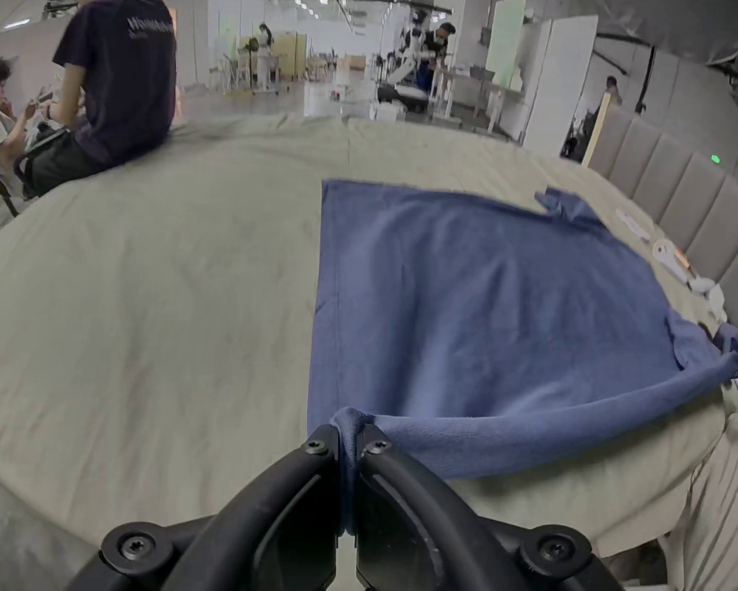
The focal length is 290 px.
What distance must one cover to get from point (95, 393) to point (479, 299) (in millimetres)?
343

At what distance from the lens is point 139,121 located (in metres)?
0.499

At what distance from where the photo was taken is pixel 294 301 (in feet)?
0.782

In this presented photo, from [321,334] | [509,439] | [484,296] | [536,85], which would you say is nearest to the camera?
[509,439]

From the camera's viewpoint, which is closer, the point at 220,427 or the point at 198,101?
the point at 220,427

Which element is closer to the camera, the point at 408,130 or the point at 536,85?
the point at 408,130

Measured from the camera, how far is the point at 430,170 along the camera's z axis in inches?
19.92

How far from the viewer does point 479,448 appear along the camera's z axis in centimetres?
13.4

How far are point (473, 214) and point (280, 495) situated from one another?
0.402 m

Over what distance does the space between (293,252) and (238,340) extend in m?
0.113

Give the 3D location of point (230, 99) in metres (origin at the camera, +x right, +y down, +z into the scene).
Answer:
(-2.284, -3.369, 3.890)

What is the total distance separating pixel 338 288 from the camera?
0.842 ft

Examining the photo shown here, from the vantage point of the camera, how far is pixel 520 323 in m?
0.257

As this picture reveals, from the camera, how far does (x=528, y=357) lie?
0.232m

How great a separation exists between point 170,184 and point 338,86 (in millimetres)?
5710

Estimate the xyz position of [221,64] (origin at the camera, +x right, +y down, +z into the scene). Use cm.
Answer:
(-290.7, -477.0, 425.4)

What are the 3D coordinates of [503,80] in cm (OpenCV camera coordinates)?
(182.1, -279.9, 292.9)

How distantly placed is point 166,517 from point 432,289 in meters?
0.277

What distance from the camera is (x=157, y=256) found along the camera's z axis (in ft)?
0.839

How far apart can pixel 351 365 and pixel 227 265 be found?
0.506 ft

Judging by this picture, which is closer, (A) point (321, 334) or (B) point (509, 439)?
(B) point (509, 439)

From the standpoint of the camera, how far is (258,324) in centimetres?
21.5

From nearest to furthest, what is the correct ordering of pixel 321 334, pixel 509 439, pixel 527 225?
pixel 509 439 → pixel 321 334 → pixel 527 225
